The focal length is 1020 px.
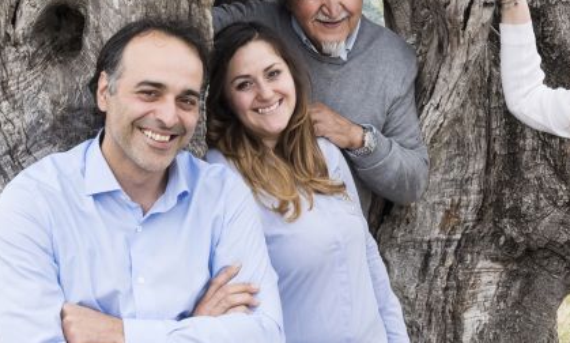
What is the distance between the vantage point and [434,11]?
4237 millimetres

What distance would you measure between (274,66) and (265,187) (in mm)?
412

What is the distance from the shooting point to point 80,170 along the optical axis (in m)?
3.15

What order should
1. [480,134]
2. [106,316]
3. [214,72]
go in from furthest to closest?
[480,134] → [214,72] → [106,316]

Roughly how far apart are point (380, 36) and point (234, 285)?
1.48 metres

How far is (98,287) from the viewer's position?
3.07 metres

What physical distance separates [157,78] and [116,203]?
0.40m

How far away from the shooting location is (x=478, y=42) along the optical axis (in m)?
4.27

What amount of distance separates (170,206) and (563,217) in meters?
2.33

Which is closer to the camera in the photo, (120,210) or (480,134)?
(120,210)

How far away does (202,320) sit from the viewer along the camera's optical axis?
9.73ft

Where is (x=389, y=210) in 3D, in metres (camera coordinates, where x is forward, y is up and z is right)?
(4.70, -0.18, 0.49)

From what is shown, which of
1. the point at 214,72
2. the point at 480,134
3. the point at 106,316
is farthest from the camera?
the point at 480,134

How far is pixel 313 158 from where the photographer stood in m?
3.56

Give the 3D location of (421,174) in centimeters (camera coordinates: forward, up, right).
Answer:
(399, -1, 54)

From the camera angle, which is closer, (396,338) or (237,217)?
(237,217)

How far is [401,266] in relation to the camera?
474 cm

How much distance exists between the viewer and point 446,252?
4769mm

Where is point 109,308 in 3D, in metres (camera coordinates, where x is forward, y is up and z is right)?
(3.09, -0.40, -0.52)

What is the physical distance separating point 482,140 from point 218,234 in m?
1.95

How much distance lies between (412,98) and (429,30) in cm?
35

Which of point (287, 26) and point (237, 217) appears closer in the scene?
point (237, 217)

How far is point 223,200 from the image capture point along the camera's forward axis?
126 inches
